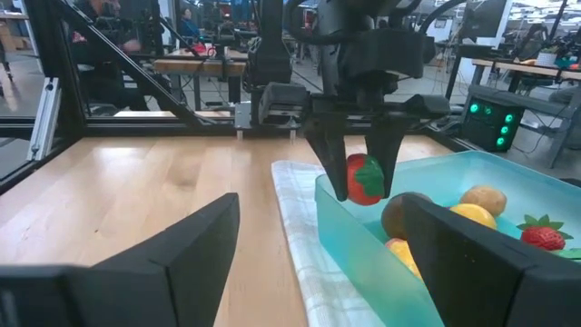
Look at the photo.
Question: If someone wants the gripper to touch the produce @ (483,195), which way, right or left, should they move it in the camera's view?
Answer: Right.

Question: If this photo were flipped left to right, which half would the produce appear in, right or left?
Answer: Left.

